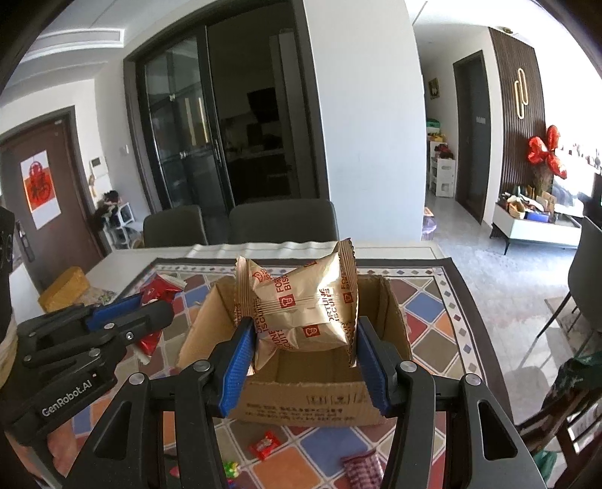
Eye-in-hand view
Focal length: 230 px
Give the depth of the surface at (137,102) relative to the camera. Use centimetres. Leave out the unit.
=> 123.0
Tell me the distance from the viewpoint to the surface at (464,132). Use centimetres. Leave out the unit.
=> 228.3
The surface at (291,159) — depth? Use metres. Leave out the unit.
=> 1.526
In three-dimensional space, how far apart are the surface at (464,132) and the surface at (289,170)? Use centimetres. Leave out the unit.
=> 266.4
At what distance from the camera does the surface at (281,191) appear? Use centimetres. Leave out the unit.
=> 277.0
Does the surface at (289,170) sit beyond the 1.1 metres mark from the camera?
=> yep
